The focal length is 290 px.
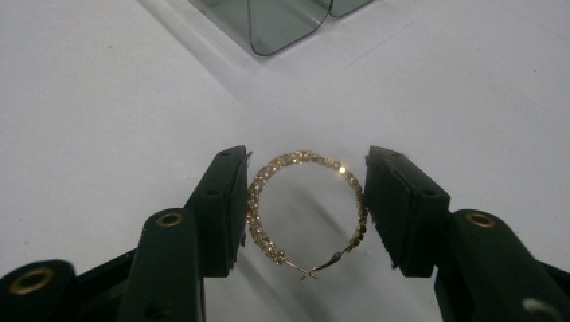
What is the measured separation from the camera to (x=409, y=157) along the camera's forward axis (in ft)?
0.467

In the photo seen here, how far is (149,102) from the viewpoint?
0.496 ft

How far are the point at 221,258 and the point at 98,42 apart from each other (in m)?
0.166

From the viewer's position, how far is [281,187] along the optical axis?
0.431ft

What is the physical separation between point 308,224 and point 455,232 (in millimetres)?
66

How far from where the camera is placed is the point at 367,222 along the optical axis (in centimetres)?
11.9

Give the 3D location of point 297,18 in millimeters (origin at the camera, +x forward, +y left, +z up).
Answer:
(189, -9, 93)

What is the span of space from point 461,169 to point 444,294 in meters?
0.093

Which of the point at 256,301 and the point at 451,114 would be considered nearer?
the point at 256,301

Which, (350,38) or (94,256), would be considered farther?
(350,38)

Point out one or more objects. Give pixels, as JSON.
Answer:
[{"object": "gold beaded hoop earring", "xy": [305, 157]}]

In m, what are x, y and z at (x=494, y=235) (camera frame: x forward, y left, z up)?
(0.062, -0.045, -0.016)

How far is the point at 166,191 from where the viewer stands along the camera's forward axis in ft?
0.419

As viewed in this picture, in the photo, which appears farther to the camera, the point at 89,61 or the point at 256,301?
the point at 89,61

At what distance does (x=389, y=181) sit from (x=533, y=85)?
0.504 feet

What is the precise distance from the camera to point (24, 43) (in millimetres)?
168

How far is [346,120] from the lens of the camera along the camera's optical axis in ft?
0.498

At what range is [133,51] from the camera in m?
0.169
